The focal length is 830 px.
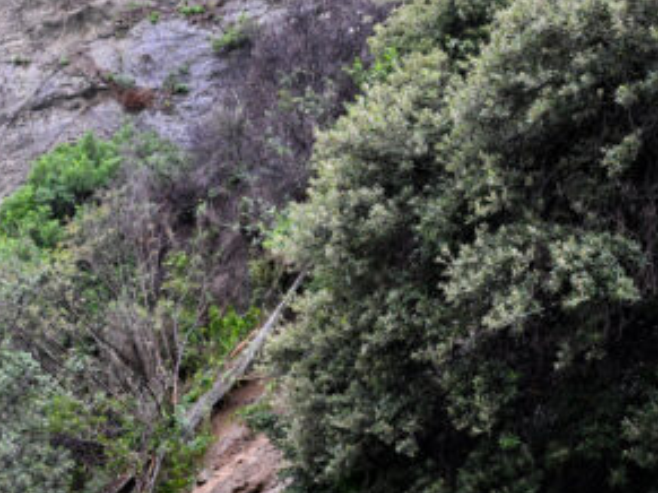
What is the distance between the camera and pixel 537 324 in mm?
5772

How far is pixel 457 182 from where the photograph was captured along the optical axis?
20.2ft

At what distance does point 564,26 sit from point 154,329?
7898mm

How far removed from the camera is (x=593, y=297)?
519 centimetres

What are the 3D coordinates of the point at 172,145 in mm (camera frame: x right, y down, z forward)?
(-3321, -2143, 17635)

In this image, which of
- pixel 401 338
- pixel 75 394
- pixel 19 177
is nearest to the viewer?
pixel 401 338

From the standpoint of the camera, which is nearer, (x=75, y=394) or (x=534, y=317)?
(x=534, y=317)

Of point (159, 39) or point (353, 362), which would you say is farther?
point (159, 39)

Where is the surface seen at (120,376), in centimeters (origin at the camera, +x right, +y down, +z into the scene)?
(-286, 179, 1139)

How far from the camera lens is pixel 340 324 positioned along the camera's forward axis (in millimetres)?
6746

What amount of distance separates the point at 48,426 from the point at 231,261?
5.10 metres

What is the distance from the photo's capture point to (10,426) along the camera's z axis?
1020cm

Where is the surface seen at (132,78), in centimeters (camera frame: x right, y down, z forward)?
(-517, -443, 2178)

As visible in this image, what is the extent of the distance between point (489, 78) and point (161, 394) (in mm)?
7091

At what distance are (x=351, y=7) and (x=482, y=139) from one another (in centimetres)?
1186

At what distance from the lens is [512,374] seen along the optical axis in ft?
18.7

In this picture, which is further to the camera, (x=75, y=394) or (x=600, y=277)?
(x=75, y=394)

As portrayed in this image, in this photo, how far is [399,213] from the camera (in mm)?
6519

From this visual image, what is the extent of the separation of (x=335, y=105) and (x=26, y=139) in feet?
34.5

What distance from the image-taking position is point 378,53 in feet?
39.0

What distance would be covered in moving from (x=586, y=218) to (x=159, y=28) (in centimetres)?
1909

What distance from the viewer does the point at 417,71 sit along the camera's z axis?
303 inches

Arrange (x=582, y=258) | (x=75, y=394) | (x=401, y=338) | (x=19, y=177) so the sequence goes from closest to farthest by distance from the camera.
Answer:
(x=582, y=258) → (x=401, y=338) → (x=75, y=394) → (x=19, y=177)
